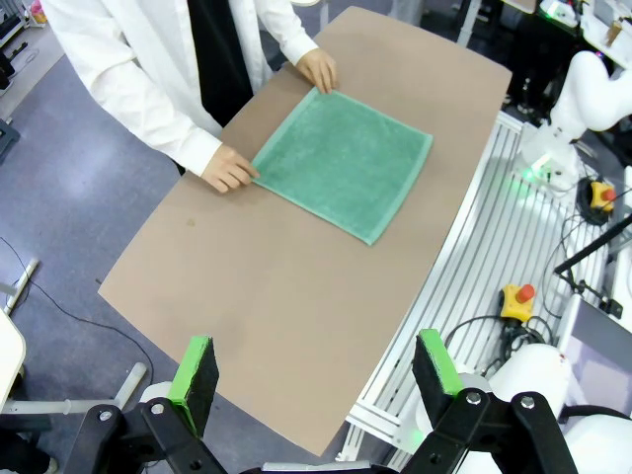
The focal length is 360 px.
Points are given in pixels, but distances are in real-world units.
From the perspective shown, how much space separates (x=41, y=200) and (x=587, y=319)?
2.788 metres

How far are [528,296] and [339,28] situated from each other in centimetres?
96.8

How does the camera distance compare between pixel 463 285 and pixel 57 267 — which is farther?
pixel 57 267

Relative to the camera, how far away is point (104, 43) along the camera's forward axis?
1.690 feet

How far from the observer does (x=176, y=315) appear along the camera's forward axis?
0.696 meters

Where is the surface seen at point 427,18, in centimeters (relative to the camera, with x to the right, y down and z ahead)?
(89.5, -179.6, 236.6)

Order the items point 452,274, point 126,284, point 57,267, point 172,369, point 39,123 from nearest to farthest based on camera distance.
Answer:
point 126,284 < point 452,274 < point 172,369 < point 57,267 < point 39,123

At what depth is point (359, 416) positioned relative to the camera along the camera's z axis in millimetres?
742

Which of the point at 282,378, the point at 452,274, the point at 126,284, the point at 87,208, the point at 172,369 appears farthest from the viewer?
the point at 87,208

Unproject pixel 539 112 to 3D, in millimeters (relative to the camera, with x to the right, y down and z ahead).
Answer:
(1432, -838, 1860)

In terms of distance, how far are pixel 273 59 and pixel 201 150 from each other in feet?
3.789

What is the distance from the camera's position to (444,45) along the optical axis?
38.60 inches

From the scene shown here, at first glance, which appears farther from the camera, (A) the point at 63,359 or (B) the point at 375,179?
(A) the point at 63,359

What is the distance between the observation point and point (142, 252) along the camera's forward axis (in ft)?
2.454

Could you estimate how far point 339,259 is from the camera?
0.732 m

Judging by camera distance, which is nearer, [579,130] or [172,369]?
[579,130]

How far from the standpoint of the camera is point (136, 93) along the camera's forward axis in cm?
60.1

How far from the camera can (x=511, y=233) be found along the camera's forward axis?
2.928ft

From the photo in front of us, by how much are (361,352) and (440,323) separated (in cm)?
26.1

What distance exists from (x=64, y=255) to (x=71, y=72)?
1.779 m

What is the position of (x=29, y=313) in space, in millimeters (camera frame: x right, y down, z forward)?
(-1667, 407, 1590)

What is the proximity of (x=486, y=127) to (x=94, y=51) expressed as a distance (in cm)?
93.8

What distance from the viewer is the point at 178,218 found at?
777mm
